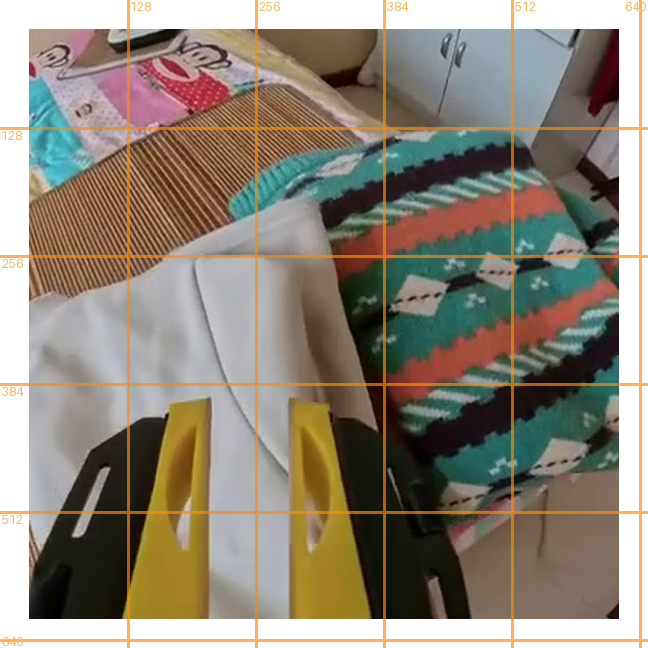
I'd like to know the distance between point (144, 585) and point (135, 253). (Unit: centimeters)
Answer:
The direct distance between point (144, 585) and point (135, 253) works out to 53.5cm.
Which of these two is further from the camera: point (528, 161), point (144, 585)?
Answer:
Of point (528, 161) and point (144, 585), the more distant from the viewpoint is point (528, 161).
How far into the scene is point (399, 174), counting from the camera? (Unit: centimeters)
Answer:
The range from the camera to point (399, 174) is 31.6cm.
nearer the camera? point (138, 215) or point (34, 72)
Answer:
Between point (138, 215) and point (34, 72), the one closer to the camera is point (138, 215).
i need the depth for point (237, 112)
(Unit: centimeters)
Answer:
Along the camera's viewing axis, point (237, 112) is 68.9cm out.
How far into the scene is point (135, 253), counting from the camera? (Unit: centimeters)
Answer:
The depth of point (135, 253) is 52.2cm.
